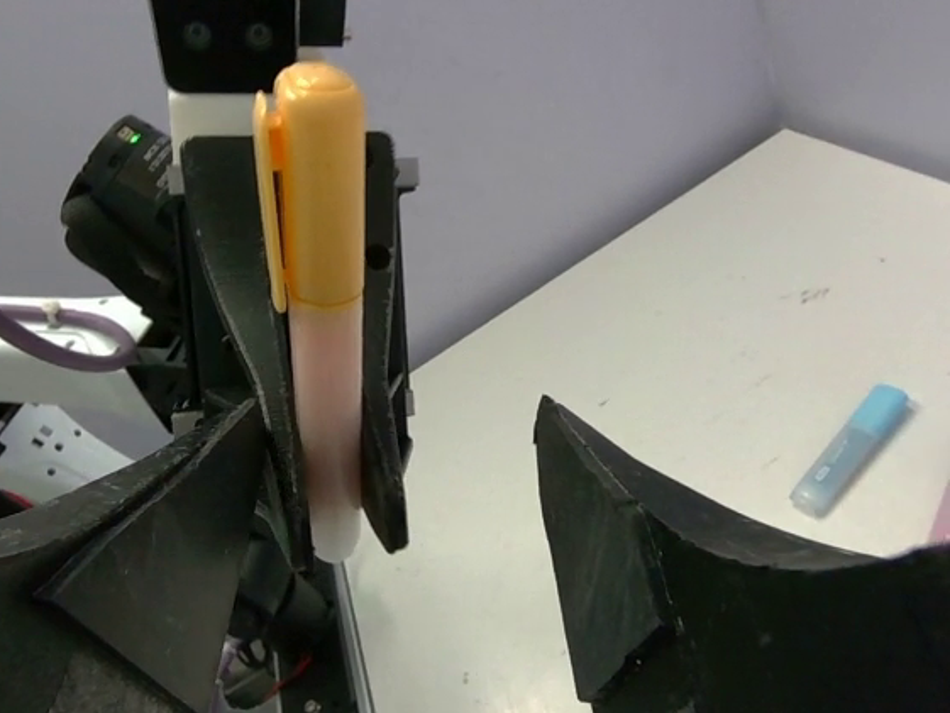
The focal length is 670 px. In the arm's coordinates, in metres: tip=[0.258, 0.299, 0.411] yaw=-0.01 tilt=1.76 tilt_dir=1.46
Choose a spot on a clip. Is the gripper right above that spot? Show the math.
Clip: at (266, 121)
Going straight down, the gripper lands at: (397, 415)
Offset right in the image: about 0.014 m (measured in the arm's xy plane; from this camera angle, the point appears left of the landing spot)
Offset up in the image: about 0.004 m
Image right, in the arm's axes = (cos(yaw), sin(yaw)) = (cos(-0.01), sin(-0.01)) = (1.000, -0.010)
Image up, in the arm's axes = (-sin(yaw), cos(yaw)) = (0.010, 1.000)
Move = offset right * image right + offset up * image up = 0.014 * (1.000, -0.010) + 0.004 * (0.010, 1.000) = (0.014, 0.004) m
Target = tip + move = (0.258, 0.299) + (0.014, 0.004) = (0.272, 0.303) m
Distance to move = sqrt(0.014^2 + 0.004^2) = 0.015 m
Lined up (within 0.02 m)? 0.015 < 0.02, so yes
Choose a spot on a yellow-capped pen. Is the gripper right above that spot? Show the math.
Yellow-capped pen: at (312, 138)
Going straight down, the gripper lands at: (397, 415)
Offset right in the image: about 0.021 m (measured in the arm's xy plane; from this camera angle, the point appears left of the landing spot)
Offset up in the image: about -0.001 m
Image right, in the arm's axes = (cos(yaw), sin(yaw)) = (cos(-0.01), sin(-0.01)) = (1.000, -0.010)
Image up, in the arm's axes = (-sin(yaw), cos(yaw)) = (0.010, 1.000)
Move = offset right * image right + offset up * image up = 0.021 * (1.000, -0.010) + (-0.001) * (0.010, 1.000) = (0.021, -0.001) m
Target = tip + move = (0.258, 0.299) + (0.021, -0.001) = (0.279, 0.298) m
Distance to move = sqrt(0.021^2 + (-0.001)^2) = 0.021 m
Lined up (within 0.02 m)? 0.021 >= 0.02, so no
